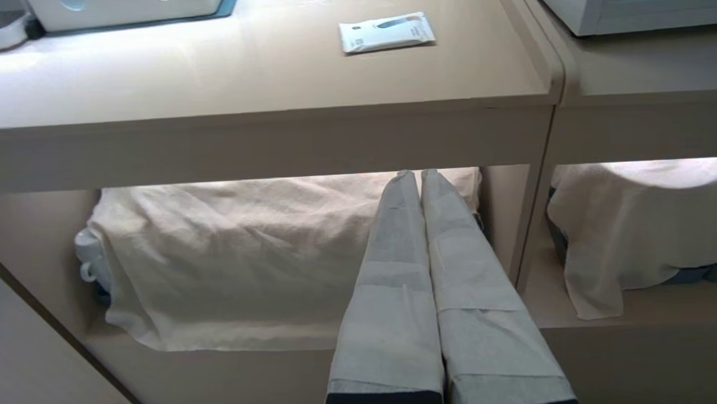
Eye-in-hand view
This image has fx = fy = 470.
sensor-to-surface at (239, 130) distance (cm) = 56
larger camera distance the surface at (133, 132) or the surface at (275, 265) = surface at (275, 265)
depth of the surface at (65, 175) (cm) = 62
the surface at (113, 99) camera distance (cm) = 60
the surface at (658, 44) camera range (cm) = 57
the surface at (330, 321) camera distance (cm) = 89
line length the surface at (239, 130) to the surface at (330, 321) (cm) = 47
